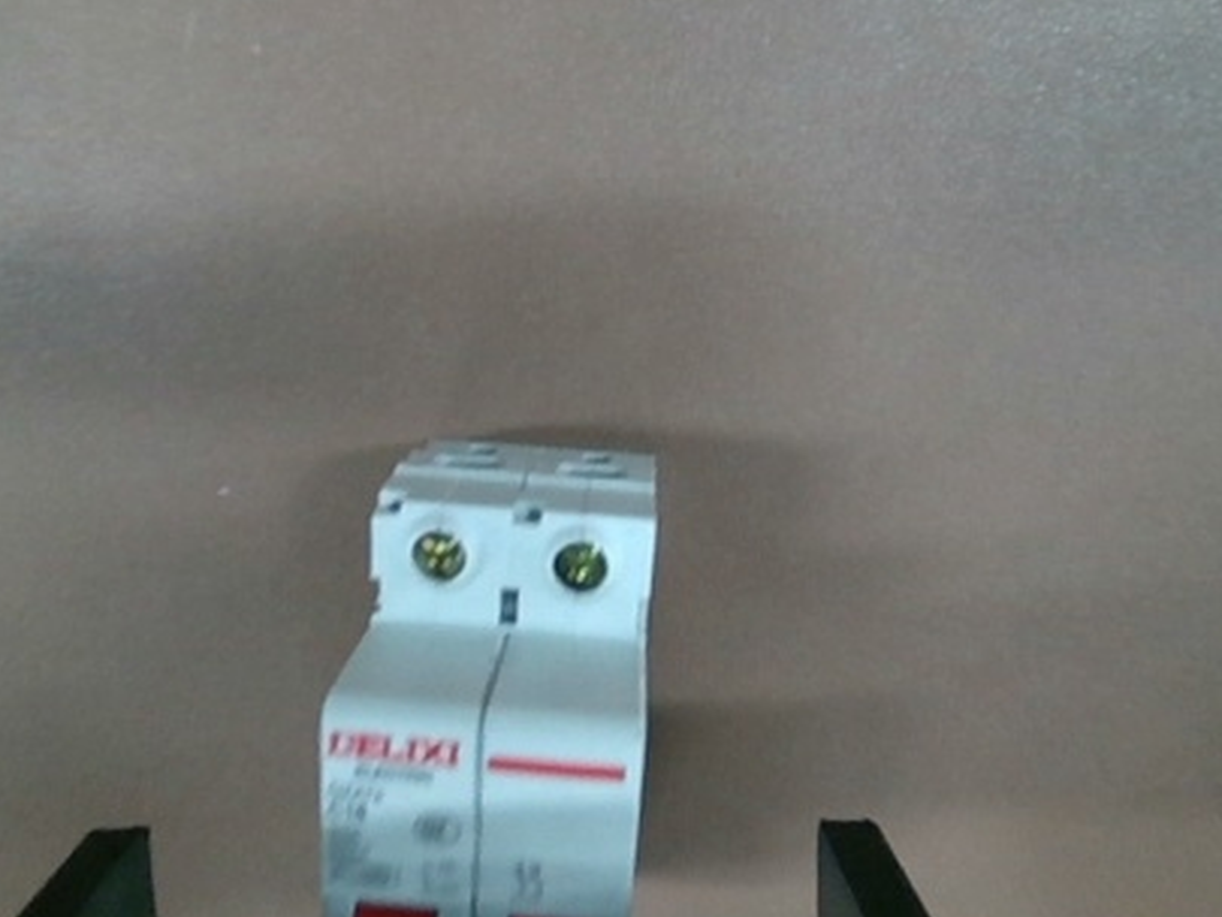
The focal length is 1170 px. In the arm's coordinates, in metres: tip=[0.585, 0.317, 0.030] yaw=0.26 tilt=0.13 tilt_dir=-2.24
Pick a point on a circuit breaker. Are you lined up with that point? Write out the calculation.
Circuit breaker: at (490, 843)
Spot straight below the gripper: (485, 848)
Offset right in the image ≈ 0.006 m
Offset up in the image ≈ 0.020 m
Image right, in the arm's axes = (cos(yaw), sin(yaw)) = (cos(0.26), sin(0.26)) = (0.966, 0.257)
Image up, in the arm's axes = (-sin(yaw), cos(yaw)) = (-0.257, 0.966)
Move = offset right * image right + offset up * image up = 0.006 * (0.966, 0.257) + 0.020 * (-0.257, 0.966) = (0.001, 0.021) m
Goal = tip + move = (0.585, 0.317) + (0.001, 0.021) = (0.586, 0.338) m
Distance to move = sqrt(0.001^2 + 0.021^2) = 0.021 m
Lined up (within 0.02 m)? 0.021 >= 0.02, so no
